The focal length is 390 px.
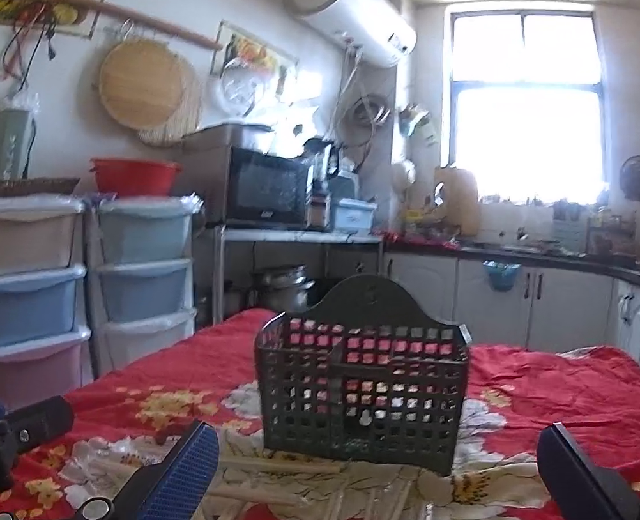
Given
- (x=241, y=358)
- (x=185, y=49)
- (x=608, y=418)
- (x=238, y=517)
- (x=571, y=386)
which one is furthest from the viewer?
(x=185, y=49)

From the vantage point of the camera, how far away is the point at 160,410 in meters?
0.401

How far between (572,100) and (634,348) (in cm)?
194.6

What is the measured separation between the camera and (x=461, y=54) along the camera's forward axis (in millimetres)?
2600

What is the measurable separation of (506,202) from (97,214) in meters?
2.307

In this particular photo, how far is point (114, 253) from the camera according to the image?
0.973 meters

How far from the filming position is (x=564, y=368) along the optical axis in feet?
1.688

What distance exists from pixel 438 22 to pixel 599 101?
4.409ft

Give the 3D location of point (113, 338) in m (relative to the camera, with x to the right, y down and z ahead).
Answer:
(-0.587, 0.194, 0.977)

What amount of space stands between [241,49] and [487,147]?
5.721ft

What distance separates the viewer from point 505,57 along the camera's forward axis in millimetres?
2397

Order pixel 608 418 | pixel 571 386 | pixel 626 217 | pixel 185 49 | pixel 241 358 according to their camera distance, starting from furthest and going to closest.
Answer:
pixel 626 217
pixel 185 49
pixel 241 358
pixel 571 386
pixel 608 418

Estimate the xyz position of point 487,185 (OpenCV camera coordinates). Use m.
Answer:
(1.116, -0.537, 2.472)

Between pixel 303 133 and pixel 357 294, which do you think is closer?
pixel 357 294

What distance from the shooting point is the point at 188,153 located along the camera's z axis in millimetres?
1409

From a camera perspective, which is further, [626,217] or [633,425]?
[626,217]

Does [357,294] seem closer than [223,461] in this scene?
No

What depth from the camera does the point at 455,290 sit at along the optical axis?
6.473 ft

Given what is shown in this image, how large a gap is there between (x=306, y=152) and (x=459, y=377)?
62.21 inches

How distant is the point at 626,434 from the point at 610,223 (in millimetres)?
2127

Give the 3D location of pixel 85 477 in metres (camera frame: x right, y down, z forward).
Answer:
(-0.214, 0.174, 0.258)

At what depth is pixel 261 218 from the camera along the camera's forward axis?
4.526 feet

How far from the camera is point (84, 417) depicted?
1.217 ft
